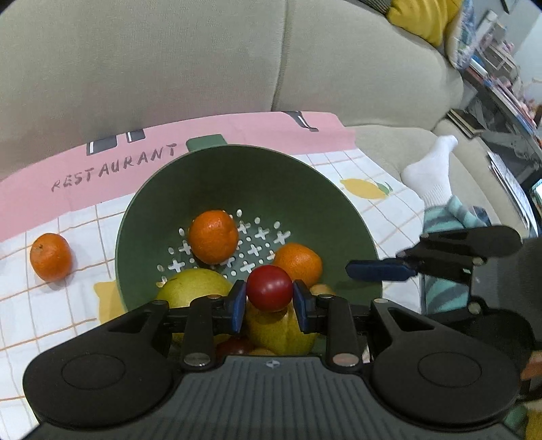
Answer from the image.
Which one is farther, camera-wise: the yellow-green pear at pixel (x=280, y=332) or the point at (x=88, y=245)? The point at (x=88, y=245)
The yellow-green pear at pixel (x=280, y=332) is how far from the small red fruit at pixel (x=269, y=287) in millimetres? ~47 millimeters
the depth at the small red fruit at pixel (x=269, y=287) in millimetres? ~139 millimeters
Which one is closer to the lens, the checked cloth at pixel (x=389, y=209) or the green colander at pixel (x=339, y=203), in this image? The green colander
For this image, determine the depth of the point at (x=455, y=211). Answer in millimetres. ~302 millimeters
From the camera, how far is the point at (x=306, y=159) in millimetres? ~357 millimeters
how far the point at (x=455, y=211) from the point at (x=306, y=159)
Answer in millimetres. ~240 millimeters
Can you tell me whether the point at (x=199, y=207) or the point at (x=381, y=48) is closer to the camera? The point at (x=199, y=207)
